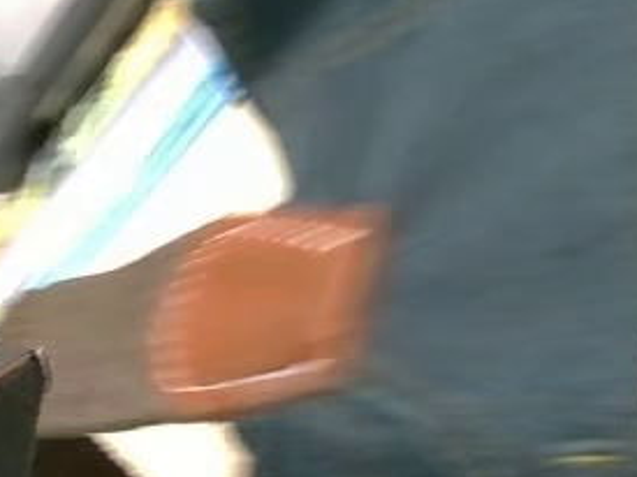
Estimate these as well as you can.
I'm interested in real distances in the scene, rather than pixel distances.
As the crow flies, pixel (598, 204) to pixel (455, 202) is fifty-six millimetres.
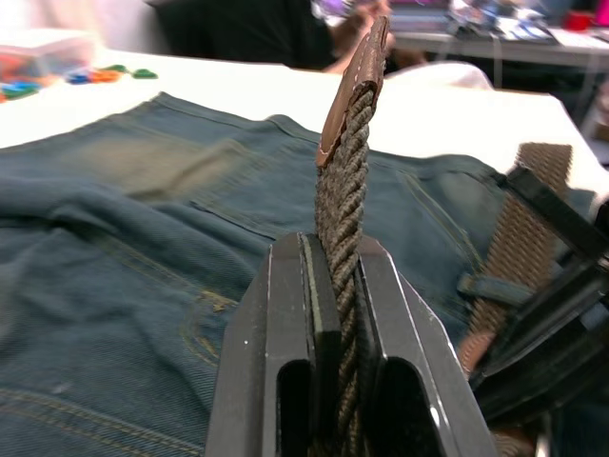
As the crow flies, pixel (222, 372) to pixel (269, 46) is eight hundred eighty-seven millimetres.
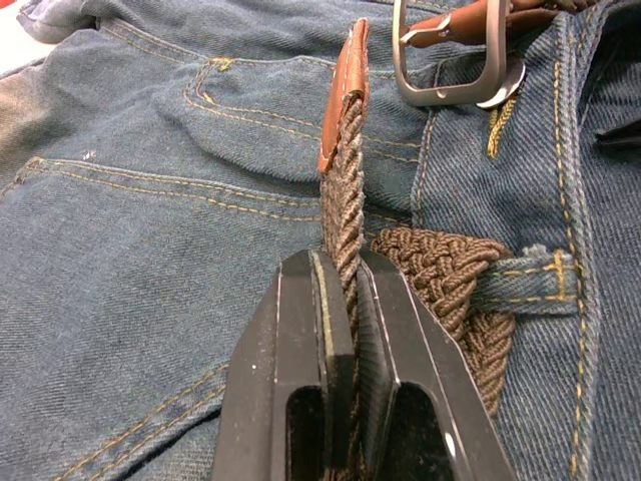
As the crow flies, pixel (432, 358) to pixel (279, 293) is twenty-eight millimetres.
